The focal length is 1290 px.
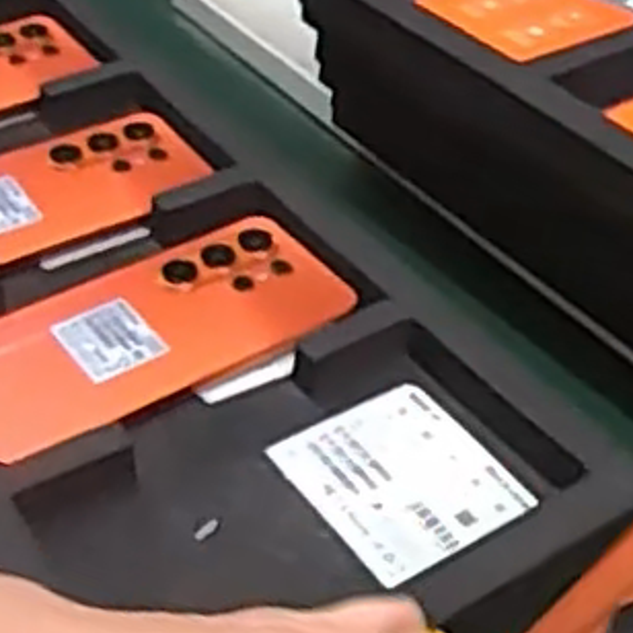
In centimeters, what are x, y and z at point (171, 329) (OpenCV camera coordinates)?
(-6.1, 0.6, 53.6)

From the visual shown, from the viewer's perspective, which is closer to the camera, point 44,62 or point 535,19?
point 535,19

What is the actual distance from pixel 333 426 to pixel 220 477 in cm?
5.0

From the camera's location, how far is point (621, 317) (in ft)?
1.715

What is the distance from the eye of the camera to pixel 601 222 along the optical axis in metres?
0.489

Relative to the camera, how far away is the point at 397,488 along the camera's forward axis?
48.4 cm

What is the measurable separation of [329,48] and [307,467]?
0.684ft

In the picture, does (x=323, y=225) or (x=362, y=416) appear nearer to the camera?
(x=362, y=416)

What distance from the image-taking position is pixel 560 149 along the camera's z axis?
0.493 meters

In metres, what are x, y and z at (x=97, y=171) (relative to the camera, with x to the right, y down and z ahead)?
(-0.106, -0.070, 0.618)

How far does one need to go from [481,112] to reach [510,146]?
0.019m

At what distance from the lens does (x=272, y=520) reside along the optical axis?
1.545ft

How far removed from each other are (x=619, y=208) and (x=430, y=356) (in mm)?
99

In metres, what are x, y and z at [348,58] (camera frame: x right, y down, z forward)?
(0.014, -0.118, 0.584)

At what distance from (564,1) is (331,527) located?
0.899 feet

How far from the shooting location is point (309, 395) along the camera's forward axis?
522mm

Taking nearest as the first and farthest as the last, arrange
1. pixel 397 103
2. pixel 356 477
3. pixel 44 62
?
pixel 356 477 → pixel 397 103 → pixel 44 62

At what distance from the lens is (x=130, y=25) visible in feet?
2.533

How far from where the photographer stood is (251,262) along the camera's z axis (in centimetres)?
56.6

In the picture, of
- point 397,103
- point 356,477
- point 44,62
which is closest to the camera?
point 356,477

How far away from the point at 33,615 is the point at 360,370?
0.696 ft

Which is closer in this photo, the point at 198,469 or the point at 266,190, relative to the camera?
the point at 198,469

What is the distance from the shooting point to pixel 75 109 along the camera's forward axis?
655mm
